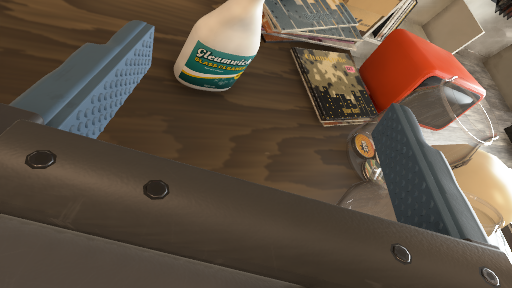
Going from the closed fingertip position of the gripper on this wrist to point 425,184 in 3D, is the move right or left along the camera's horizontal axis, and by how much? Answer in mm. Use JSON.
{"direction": "right", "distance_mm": 51}

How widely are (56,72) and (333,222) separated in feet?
0.291

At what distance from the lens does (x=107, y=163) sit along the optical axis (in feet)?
0.200

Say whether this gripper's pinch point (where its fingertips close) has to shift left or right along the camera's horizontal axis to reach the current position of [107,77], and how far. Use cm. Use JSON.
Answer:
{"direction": "left", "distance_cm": 5.5}

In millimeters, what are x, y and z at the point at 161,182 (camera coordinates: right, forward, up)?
(-18, 61, -7)

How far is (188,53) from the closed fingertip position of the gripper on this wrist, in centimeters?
35.9

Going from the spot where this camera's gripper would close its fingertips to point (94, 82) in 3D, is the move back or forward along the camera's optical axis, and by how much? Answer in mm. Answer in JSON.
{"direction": "back", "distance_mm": 52}

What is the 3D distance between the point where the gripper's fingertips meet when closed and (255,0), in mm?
305

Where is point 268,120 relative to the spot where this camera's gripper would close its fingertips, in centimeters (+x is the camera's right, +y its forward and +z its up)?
(1.6, 44.3, 1.5)

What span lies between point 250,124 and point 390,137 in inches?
16.93

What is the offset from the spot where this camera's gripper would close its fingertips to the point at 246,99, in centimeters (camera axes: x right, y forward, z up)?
(-2.5, 43.8, 5.3)

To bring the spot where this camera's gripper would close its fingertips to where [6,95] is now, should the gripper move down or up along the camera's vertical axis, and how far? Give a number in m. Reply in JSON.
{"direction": "up", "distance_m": 0.030}

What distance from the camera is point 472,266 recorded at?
6.9 centimetres

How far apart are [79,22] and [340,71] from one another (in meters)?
0.543

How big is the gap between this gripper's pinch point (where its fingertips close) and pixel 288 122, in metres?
0.471

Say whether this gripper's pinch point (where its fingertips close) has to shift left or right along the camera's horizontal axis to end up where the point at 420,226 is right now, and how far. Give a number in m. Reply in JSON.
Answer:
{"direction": "right", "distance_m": 0.047}

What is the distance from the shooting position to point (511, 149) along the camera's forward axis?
12.803ft

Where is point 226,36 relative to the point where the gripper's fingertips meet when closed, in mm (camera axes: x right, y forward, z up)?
(-48, 296, 121)

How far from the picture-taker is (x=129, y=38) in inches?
4.80

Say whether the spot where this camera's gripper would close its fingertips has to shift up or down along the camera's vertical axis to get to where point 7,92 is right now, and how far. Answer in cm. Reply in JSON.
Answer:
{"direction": "up", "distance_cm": 3.4}
